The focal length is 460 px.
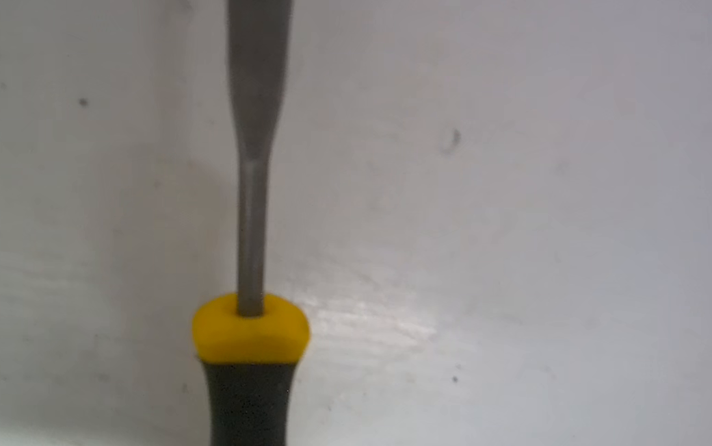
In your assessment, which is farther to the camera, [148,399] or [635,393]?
[635,393]

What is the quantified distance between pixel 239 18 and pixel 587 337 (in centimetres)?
9.3

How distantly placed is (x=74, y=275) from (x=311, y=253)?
42 millimetres

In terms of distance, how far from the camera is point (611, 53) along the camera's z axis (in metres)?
0.09

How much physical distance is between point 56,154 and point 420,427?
0.301 feet

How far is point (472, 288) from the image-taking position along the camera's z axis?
9.6 centimetres

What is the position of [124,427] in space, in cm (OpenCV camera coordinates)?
(-4.9, 4.0, 8.5)

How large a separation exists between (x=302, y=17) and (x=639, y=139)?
0.206 feet

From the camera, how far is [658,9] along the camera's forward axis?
3.41 inches

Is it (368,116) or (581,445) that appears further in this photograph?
(581,445)

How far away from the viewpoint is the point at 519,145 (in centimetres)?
8.8

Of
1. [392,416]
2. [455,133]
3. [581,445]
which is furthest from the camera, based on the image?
[581,445]

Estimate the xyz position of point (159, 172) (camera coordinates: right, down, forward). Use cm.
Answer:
(-3.2, -0.8, 7.0)

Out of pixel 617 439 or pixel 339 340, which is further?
pixel 617 439

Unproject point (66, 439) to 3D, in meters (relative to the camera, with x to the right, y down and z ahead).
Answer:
(-0.060, 0.042, 0.082)

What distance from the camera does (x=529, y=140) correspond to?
0.09 meters

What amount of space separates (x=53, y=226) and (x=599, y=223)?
99mm

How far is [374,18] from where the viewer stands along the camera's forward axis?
0.07 m

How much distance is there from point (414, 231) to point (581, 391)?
61 mm

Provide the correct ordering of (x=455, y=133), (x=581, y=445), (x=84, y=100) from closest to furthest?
1. (x=84, y=100)
2. (x=455, y=133)
3. (x=581, y=445)

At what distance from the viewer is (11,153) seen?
62 millimetres

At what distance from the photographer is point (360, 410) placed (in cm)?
10.1

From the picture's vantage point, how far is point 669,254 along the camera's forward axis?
0.11 metres
